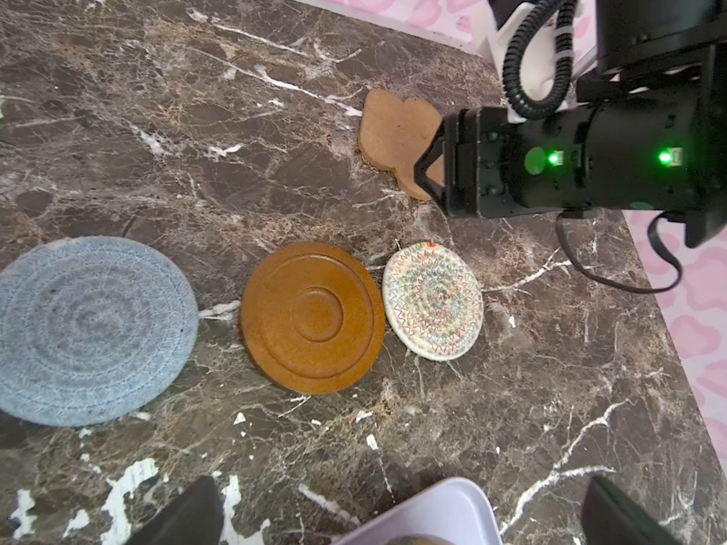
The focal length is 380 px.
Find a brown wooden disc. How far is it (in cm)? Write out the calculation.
Location: (313, 321)
Endpoints: (300, 243), (324, 393)
Size in the image = sqrt((324 - 300)^2 + (393 - 243)^2) = 152 px
True size ≈ 10.7 cm
Distance from the camera = focal length * true size / size in the image = 380 * 10.7 / 152 = 26.7 cm
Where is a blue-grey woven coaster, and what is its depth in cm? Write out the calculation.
Location: (77, 330)
Endpoints: (53, 242), (103, 421)
Size in the image = sqrt((103 - 53)^2 + (421 - 242)^2) = 186 px
True size ≈ 10.3 cm
Distance from the camera = focal length * true size / size in the image = 380 * 10.3 / 186 = 21.0 cm
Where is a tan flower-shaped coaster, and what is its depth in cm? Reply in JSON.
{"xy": [399, 126], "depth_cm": 39.0}
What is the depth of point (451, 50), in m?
0.488
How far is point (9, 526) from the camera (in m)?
0.185
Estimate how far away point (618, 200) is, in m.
0.196
